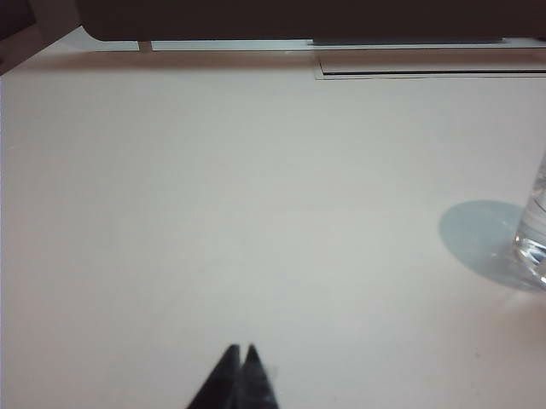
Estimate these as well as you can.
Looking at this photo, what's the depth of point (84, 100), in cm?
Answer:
54.8cm from the camera.
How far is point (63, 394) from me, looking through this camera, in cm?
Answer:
Close to 21.4cm.
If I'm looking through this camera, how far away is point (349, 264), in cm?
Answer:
Around 28.9cm.
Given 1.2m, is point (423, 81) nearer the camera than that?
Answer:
Yes.
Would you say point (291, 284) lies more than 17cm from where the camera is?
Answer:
Yes.
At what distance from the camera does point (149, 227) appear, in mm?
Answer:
Looks like 327mm.
